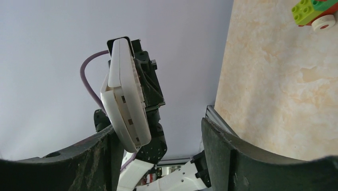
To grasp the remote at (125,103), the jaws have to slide left.
